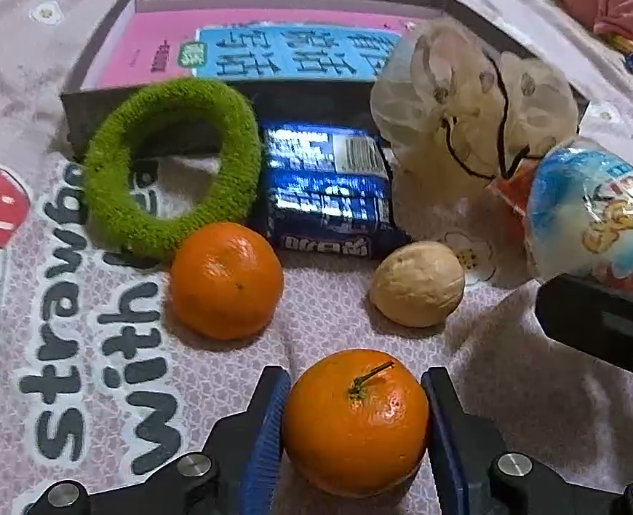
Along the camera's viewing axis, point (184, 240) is 150 mm out.
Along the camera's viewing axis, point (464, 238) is 197 mm out.
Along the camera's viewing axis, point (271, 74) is 260 mm out.
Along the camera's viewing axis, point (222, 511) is 70 mm out.
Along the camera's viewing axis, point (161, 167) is 196 mm out.
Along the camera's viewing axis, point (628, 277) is 98 mm out.
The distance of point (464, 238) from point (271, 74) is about 155 mm.
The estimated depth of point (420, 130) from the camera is 173 mm.
